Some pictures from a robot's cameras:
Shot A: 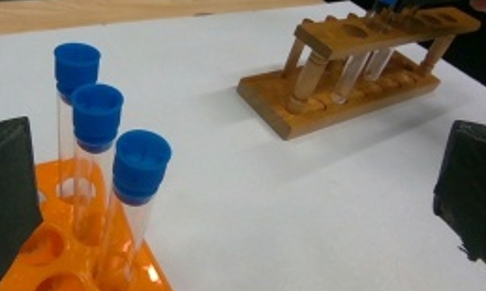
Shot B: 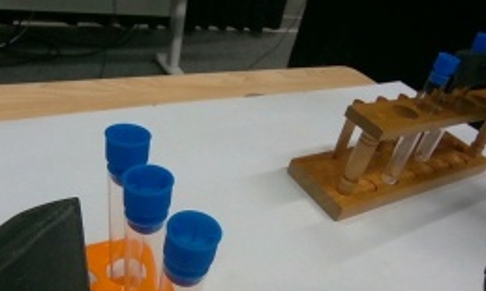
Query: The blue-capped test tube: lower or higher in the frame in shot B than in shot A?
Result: Lower
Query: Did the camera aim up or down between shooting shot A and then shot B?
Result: Up
